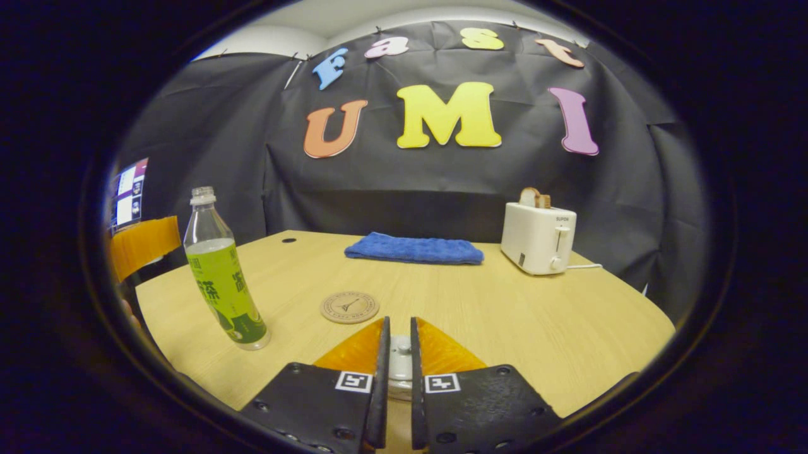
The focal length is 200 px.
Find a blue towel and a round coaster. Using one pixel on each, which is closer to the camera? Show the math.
Blue towel: at (380, 246), depth ≈ 55.4 cm
Round coaster: at (349, 306), depth ≈ 28.5 cm
Comparison: 28.5 < 55.4
Closer to the camera: round coaster
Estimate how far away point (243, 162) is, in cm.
68.5
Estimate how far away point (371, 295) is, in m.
0.327
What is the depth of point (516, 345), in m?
0.188
